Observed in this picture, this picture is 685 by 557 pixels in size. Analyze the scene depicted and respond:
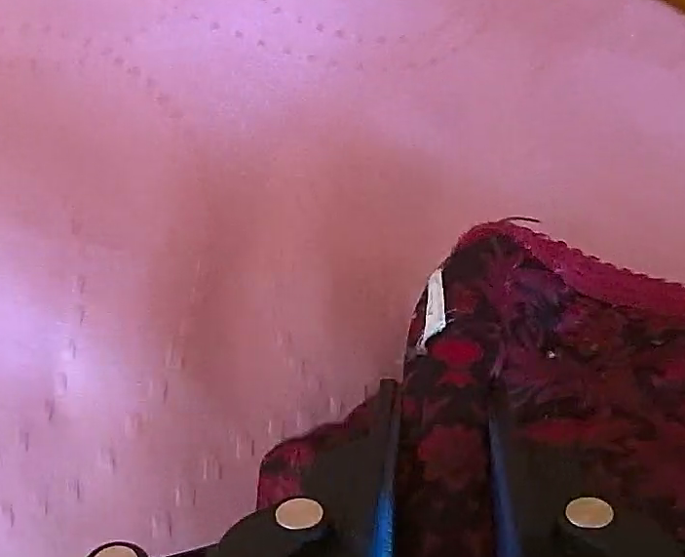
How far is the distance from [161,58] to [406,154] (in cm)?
9.1

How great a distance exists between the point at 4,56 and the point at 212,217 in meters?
0.103

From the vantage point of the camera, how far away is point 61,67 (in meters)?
0.179

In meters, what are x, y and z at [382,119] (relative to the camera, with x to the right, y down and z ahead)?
(0.013, -0.053, 0.197)

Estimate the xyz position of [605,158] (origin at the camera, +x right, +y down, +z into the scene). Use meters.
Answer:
(0.101, -0.046, 0.213)

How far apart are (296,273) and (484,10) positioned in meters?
0.162

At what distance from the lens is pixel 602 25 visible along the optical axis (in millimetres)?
265

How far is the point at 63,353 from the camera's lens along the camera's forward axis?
140 mm

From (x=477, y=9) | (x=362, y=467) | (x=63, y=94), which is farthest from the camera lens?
(x=477, y=9)

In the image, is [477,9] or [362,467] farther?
[477,9]

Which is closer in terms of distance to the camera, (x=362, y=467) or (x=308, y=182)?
(x=362, y=467)

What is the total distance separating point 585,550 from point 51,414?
121 millimetres

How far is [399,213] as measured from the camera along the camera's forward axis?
0.587ft

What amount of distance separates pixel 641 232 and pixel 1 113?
224 millimetres

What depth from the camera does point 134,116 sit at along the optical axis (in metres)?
0.176

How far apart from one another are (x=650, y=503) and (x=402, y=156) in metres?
0.128

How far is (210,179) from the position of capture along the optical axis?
0.172m

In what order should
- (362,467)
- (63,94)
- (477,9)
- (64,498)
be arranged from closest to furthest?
(362,467) < (64,498) < (63,94) < (477,9)

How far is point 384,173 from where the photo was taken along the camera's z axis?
18.6cm

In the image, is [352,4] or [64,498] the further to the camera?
[352,4]

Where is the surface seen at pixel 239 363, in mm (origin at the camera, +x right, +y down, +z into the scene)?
(-26, 21, 148)

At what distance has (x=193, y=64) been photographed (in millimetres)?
191

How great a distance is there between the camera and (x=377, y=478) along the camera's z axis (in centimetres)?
9.1
